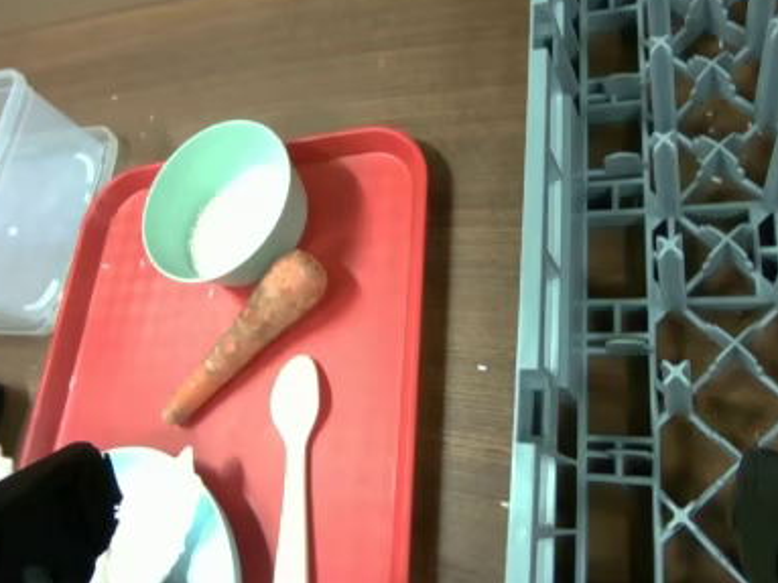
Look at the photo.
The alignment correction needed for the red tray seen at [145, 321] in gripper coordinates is 204 mm to the left and 186 mm down.
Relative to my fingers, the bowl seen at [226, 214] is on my left.
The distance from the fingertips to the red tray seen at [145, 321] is 438 mm.
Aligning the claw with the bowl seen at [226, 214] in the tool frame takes 144 mm to the left and 114 mm down.
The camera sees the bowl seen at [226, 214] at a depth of 481 mm.
